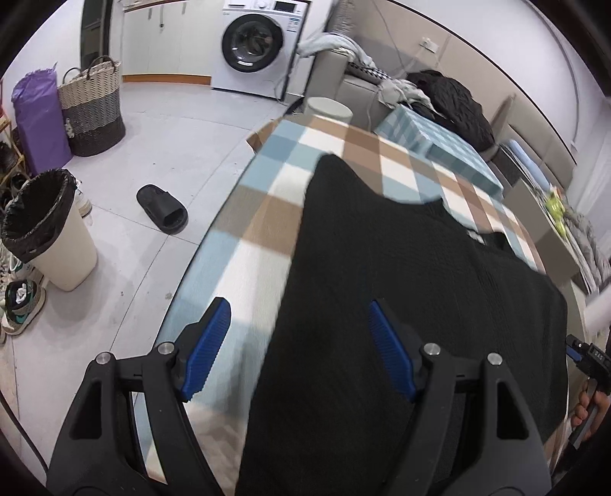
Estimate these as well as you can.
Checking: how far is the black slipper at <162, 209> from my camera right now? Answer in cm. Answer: 82.0 cm
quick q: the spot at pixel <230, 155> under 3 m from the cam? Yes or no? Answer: yes
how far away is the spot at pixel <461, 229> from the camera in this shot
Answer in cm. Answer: 29.6 cm
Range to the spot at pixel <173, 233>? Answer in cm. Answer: 84.0 cm
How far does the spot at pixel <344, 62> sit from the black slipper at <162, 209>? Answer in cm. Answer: 173.7 cm
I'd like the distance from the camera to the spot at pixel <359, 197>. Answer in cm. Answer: 26.8 cm
